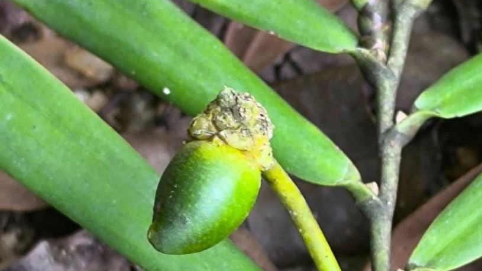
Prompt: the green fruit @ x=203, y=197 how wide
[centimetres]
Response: approximately 1.2 cm

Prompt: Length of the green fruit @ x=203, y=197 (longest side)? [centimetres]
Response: approximately 1.7 cm

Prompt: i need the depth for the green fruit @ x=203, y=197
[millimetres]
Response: approximately 140 mm

